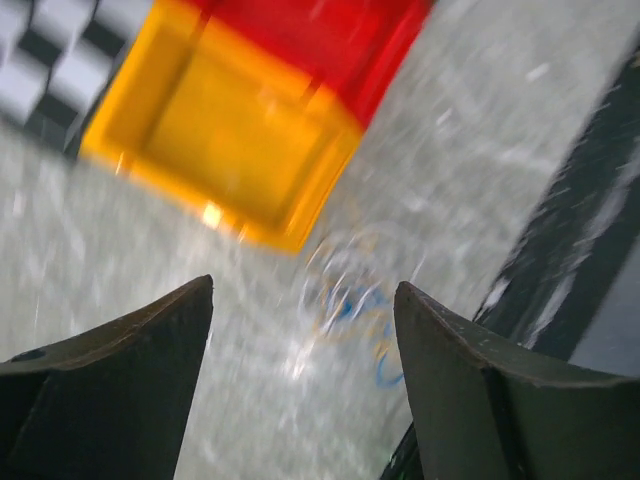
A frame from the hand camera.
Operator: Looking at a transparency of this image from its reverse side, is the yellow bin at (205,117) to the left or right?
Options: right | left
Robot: right
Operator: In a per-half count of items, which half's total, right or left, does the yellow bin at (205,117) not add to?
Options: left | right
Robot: right
